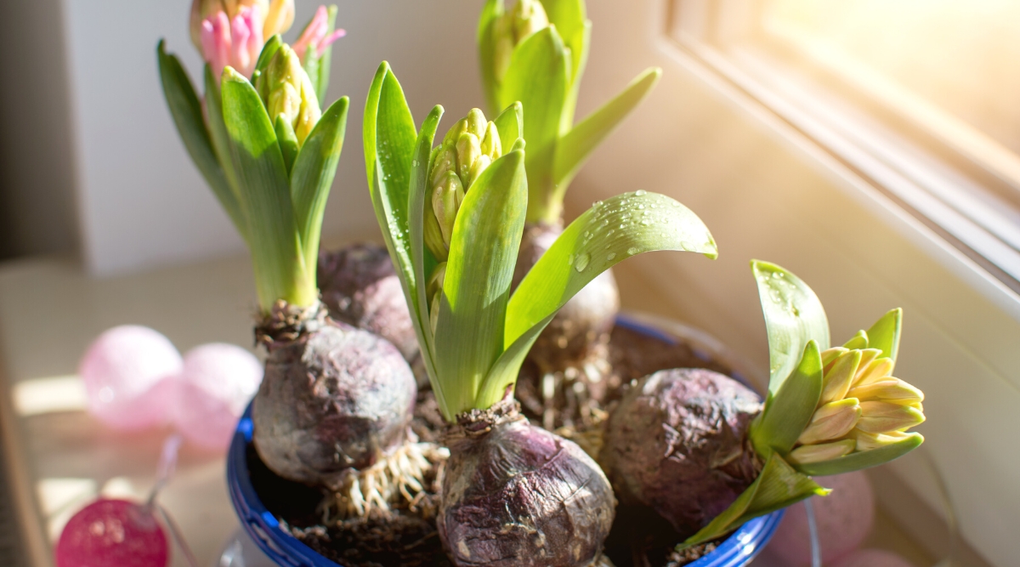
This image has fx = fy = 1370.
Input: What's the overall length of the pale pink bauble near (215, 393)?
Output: ~45 mm.
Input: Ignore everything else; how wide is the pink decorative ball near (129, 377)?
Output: ~46 mm.
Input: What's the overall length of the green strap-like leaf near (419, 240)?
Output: ~86 mm.
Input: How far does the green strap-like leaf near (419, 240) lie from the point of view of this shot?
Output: ~404 mm.
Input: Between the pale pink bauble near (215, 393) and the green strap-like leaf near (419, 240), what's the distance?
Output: ~210 mm.
